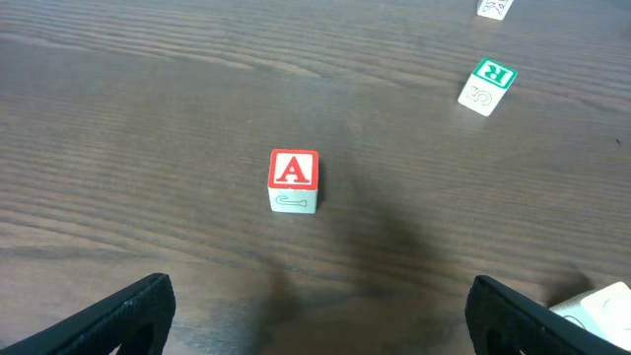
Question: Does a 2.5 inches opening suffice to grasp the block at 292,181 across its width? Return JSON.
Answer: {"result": true}

